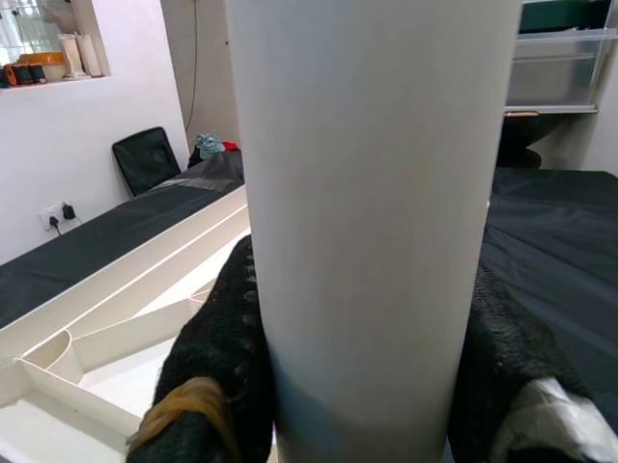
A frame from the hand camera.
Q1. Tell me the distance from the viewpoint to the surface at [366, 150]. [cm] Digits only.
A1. 4.8

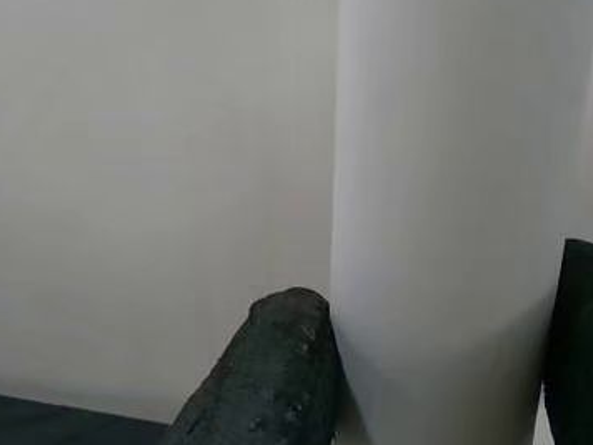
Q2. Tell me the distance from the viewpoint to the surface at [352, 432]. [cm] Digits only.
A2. 8.6

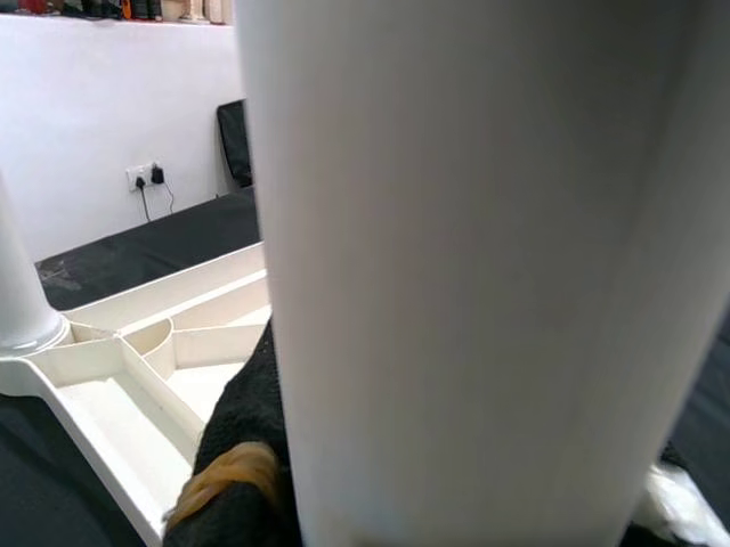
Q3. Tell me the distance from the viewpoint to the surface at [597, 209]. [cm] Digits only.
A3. 4.2

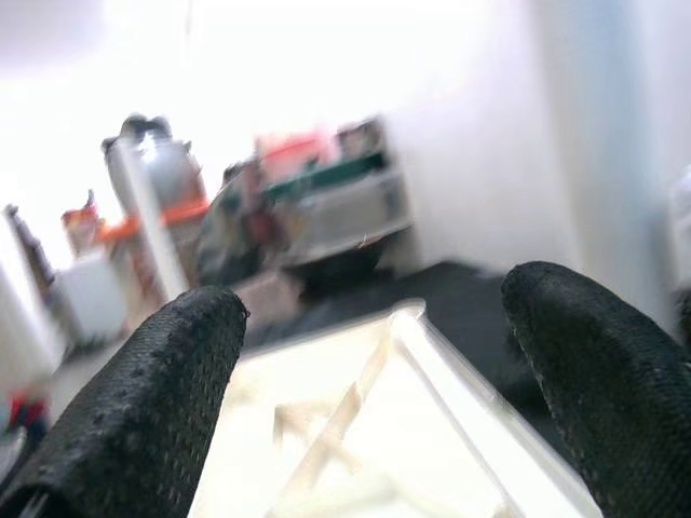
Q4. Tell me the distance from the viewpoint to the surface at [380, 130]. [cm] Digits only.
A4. 103.1

